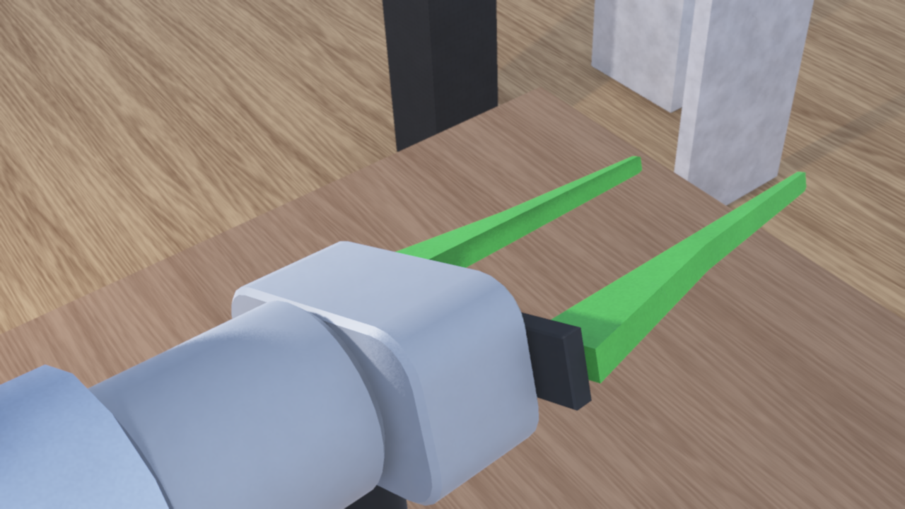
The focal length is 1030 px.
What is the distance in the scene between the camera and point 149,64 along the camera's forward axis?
8.039ft

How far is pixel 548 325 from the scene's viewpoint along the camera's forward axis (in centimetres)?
22.6

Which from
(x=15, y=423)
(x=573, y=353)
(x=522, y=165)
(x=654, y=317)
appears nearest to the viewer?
(x=15, y=423)

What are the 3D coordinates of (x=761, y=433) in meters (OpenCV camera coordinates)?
(0.171, 0.099, 0.569)

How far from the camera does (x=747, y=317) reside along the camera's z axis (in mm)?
635

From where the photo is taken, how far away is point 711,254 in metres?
0.27

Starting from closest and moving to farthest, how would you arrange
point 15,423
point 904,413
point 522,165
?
point 15,423, point 904,413, point 522,165

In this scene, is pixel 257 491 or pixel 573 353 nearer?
pixel 257 491

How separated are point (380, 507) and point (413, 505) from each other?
11.5cm

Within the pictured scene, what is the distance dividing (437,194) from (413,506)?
0.27 meters

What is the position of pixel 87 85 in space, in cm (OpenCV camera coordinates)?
(-84.8, -39.3, 239.3)

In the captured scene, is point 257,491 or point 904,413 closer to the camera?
point 257,491

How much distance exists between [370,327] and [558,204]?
129 millimetres

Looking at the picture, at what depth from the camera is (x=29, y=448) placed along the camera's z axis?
0.17 meters

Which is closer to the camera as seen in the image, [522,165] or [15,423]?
[15,423]

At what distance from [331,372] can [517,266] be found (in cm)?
47.3

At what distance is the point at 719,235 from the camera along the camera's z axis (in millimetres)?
271

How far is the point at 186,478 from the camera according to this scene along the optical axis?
0.620 ft

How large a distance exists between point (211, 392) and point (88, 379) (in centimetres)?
45.7

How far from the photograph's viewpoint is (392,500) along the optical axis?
43.9 cm

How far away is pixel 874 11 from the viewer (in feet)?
8.17

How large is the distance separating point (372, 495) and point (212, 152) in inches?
72.33

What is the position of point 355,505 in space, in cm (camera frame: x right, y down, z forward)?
(-4.0, 10.3, 42.2)
